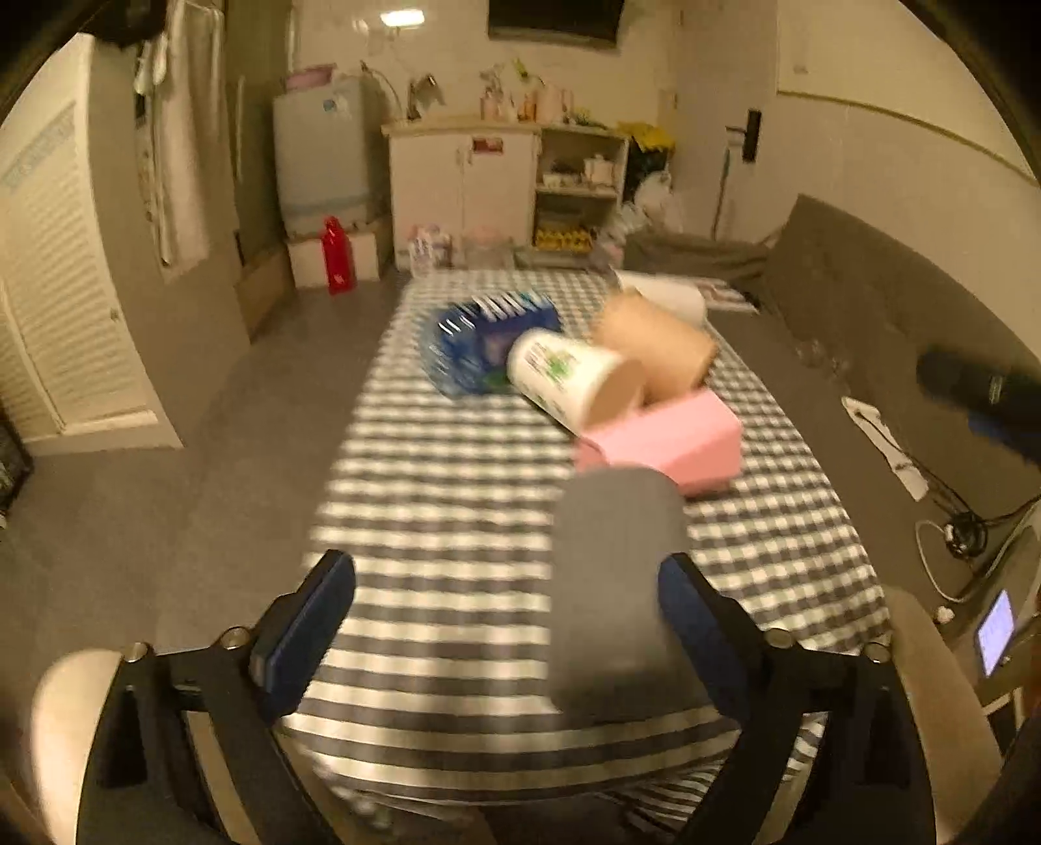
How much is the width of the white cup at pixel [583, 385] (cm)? I'd estimate 5.8 centimetres.
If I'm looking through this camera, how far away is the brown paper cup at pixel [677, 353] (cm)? Maybe 26.9 centimetres.
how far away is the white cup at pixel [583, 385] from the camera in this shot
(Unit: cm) Its depth is about 24.5 centimetres.
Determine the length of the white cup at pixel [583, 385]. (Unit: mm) Estimated 103 millimetres.
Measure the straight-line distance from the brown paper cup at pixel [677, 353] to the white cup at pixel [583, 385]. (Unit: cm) About 8.6 centimetres apart.
